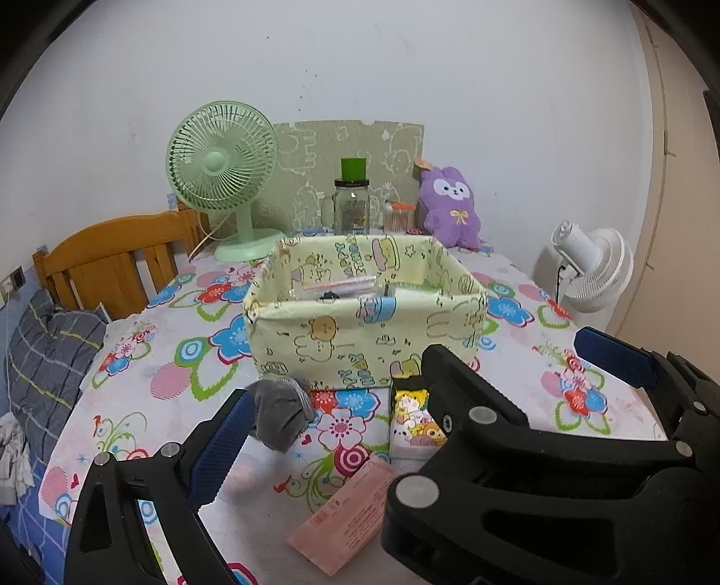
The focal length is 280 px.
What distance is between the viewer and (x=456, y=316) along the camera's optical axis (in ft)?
0.681

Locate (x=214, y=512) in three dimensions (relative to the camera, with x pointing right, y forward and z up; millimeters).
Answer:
(-107, 141, -143)

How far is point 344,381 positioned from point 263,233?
472 millimetres

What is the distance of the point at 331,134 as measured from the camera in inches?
21.70

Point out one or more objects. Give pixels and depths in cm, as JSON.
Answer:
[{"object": "pink paper packet", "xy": [346, 518], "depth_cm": 14.3}, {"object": "crumpled grey sock", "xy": [281, 411], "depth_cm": 18.4}]

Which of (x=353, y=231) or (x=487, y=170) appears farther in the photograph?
(x=487, y=170)

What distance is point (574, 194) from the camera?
2.160 ft

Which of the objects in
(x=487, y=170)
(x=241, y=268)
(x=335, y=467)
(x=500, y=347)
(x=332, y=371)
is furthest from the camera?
(x=487, y=170)

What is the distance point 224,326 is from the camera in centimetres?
32.9

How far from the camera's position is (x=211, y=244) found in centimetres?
61.0

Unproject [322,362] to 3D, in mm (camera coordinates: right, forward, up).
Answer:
(-32, 217, -38)

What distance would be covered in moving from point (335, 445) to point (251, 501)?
0.264 feet

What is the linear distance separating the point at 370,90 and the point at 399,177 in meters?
0.240

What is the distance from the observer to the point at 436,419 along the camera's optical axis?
7.6 cm

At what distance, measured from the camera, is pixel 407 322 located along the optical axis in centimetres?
20.6

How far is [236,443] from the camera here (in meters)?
0.086

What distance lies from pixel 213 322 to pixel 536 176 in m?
0.883

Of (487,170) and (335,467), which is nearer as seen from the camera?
(335,467)
